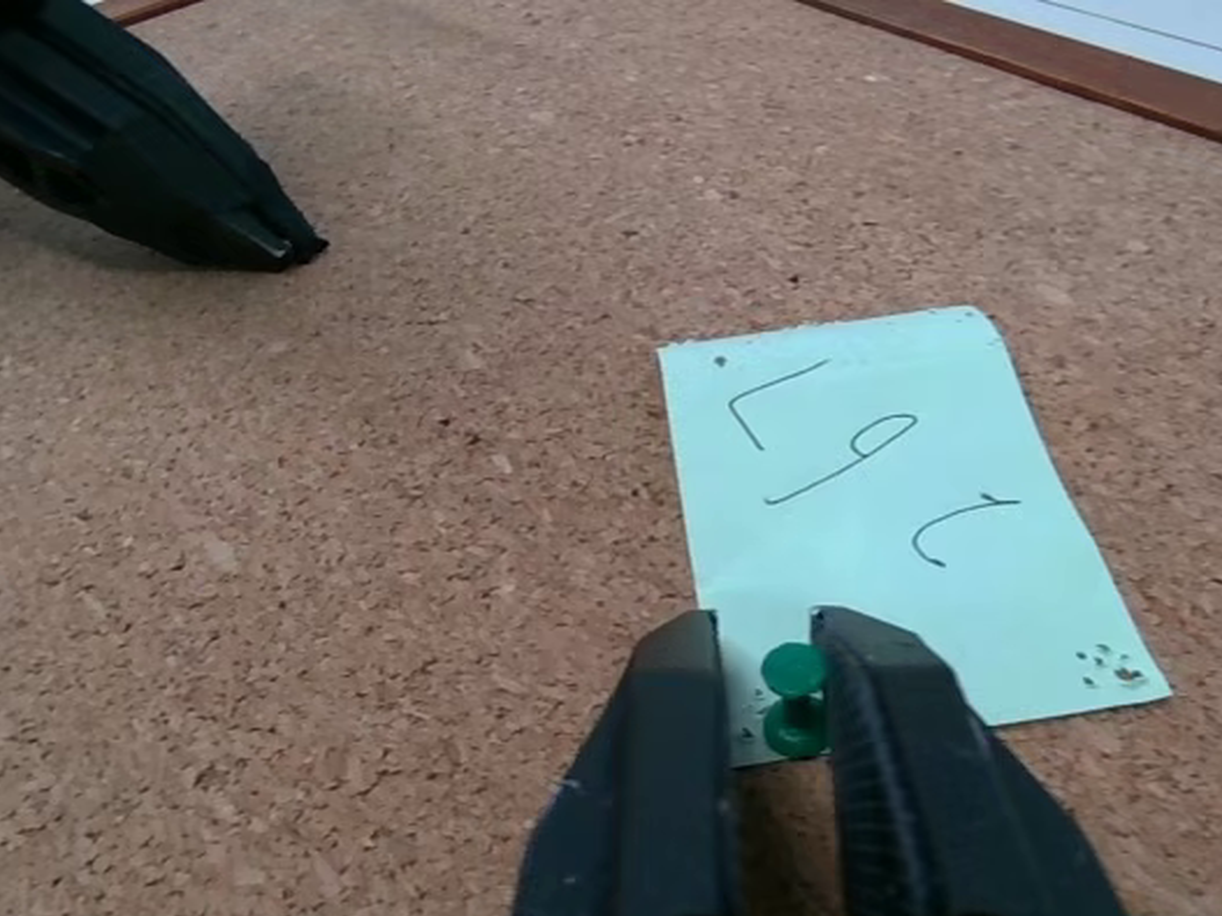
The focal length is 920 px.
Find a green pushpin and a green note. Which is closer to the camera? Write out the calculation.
Green pushpin: at (791, 694), depth ≈ 9.7 cm
Green note: at (896, 513), depth ≈ 12.2 cm
Comparison: 9.7 < 12.2
Answer: green pushpin
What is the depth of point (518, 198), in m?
0.18
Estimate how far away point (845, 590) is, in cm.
11.5
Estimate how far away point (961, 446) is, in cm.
12.9
